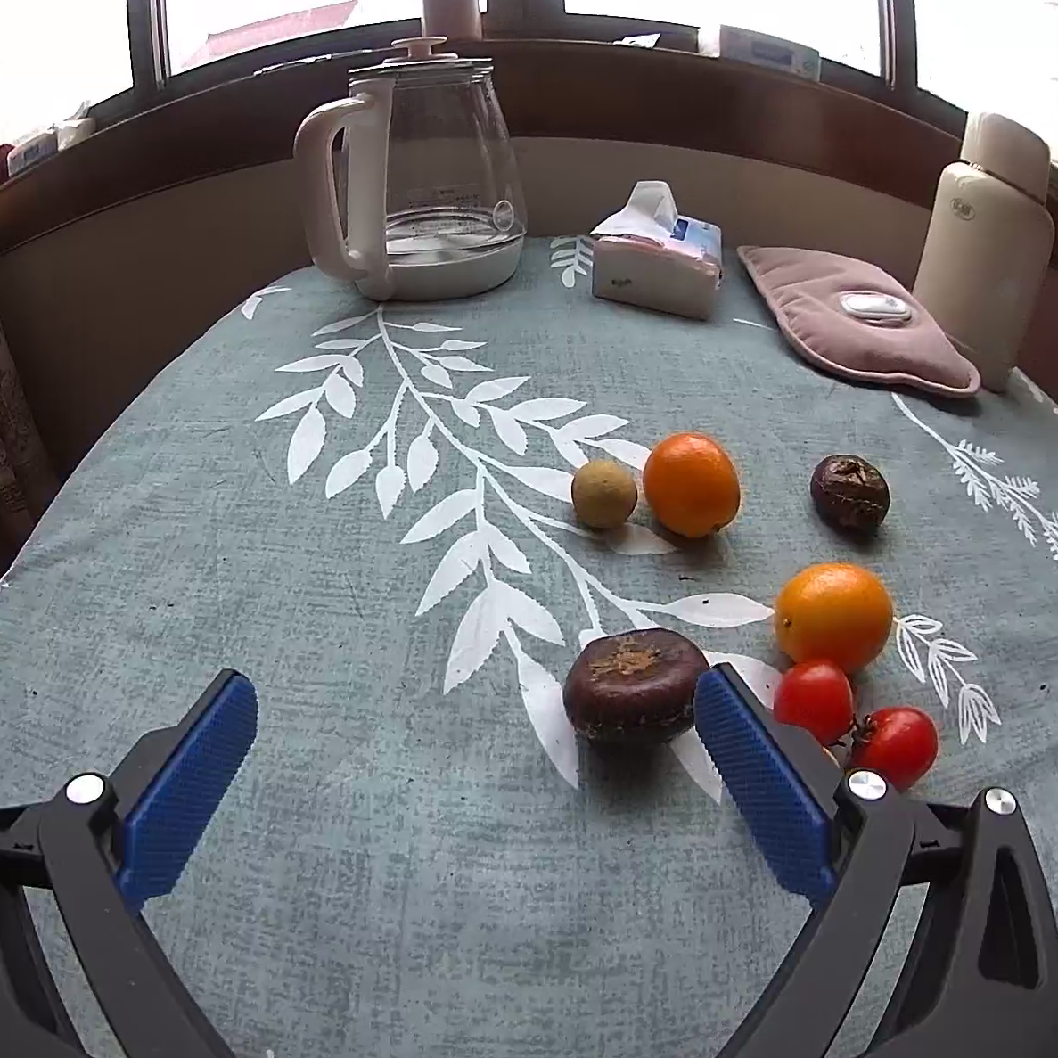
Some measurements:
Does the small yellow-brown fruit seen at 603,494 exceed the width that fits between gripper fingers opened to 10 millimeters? Yes
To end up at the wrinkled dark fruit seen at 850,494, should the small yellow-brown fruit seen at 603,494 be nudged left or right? Right
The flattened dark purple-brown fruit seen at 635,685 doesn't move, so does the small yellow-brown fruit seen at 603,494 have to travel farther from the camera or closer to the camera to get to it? Closer
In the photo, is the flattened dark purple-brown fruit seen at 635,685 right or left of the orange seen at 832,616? Left
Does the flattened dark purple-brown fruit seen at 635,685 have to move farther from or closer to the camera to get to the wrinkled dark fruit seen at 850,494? Farther
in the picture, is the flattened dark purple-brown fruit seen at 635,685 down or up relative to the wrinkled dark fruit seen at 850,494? Down
